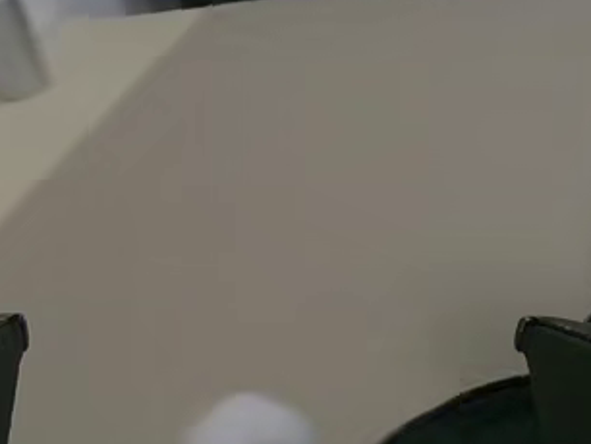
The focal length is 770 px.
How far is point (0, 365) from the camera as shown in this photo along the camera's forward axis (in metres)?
0.089

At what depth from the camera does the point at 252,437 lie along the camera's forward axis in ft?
0.885

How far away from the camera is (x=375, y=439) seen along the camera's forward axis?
29.1 centimetres

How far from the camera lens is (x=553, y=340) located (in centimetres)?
10.1

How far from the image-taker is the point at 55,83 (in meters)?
0.709

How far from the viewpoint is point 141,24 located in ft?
2.592

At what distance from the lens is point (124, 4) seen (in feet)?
3.058

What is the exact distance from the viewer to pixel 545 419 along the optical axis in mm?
101
